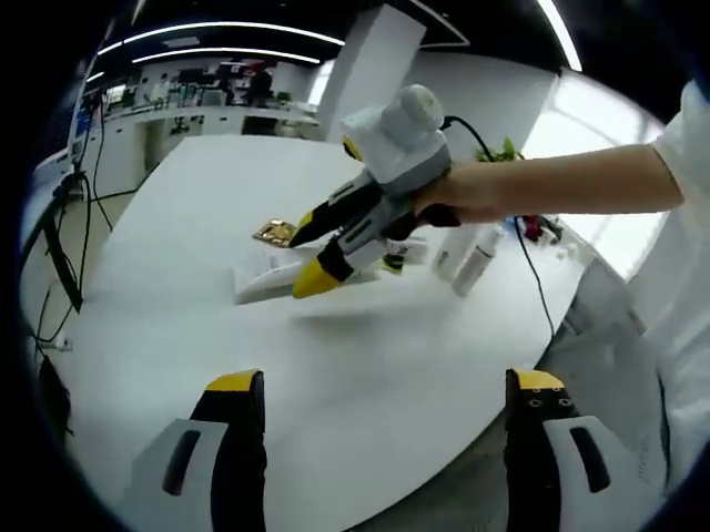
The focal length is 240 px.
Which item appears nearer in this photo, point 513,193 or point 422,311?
point 513,193

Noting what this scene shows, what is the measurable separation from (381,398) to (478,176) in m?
0.207

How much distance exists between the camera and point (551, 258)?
0.888 metres

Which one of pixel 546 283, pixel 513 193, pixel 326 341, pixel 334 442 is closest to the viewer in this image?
pixel 334 442

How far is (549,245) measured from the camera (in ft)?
3.690

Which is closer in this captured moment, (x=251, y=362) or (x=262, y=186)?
(x=251, y=362)

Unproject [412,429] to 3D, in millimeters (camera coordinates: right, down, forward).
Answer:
(30, 135, 169)

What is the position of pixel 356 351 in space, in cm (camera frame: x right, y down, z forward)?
(-2.0, 7.6, 21.8)

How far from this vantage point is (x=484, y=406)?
0.677 ft

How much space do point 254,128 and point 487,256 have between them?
11.149 ft

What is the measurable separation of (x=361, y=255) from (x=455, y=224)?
0.326 feet

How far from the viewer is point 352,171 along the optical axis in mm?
704

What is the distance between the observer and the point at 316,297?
25.5cm

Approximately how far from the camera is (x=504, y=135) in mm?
1958

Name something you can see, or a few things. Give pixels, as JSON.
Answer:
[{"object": "black cable", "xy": [544, 302]}]

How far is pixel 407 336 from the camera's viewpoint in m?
0.256

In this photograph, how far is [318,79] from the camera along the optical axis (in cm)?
384.3

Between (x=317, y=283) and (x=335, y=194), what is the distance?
101 mm
